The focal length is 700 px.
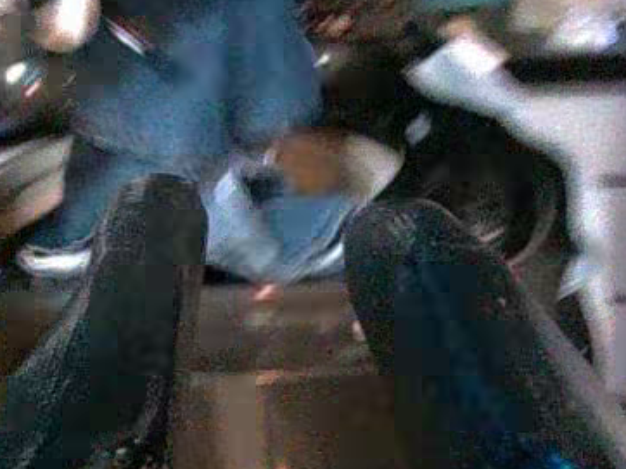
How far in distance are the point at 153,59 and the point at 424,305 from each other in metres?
0.33

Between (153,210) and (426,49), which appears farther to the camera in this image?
(426,49)

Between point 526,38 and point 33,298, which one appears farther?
point 526,38

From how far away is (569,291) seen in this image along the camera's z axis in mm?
399

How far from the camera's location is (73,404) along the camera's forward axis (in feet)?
0.20

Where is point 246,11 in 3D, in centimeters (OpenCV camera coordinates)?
(-3.8, -12.6, 38.2)

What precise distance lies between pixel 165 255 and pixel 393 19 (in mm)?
621

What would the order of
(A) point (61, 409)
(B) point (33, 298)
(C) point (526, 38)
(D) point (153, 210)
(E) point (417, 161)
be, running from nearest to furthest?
(A) point (61, 409) → (D) point (153, 210) → (B) point (33, 298) → (E) point (417, 161) → (C) point (526, 38)

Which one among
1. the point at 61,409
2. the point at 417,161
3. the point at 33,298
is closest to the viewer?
the point at 61,409

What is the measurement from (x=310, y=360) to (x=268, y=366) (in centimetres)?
2.3

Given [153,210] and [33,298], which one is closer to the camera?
[153,210]

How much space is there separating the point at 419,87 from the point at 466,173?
0.12m

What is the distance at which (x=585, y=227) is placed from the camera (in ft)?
1.30

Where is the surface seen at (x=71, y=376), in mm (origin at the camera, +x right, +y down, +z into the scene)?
(-22, 13, 62)

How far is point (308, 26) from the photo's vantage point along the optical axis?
0.66m

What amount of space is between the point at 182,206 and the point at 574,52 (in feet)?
3.11

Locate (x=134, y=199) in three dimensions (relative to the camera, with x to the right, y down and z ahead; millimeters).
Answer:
(-24, -5, 91)

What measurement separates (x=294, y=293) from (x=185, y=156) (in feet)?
0.33

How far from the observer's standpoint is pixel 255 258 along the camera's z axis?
15.87 inches

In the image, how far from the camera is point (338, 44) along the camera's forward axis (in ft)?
2.19

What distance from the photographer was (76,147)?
39.9 centimetres

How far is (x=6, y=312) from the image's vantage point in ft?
1.22

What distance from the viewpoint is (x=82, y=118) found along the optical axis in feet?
1.26
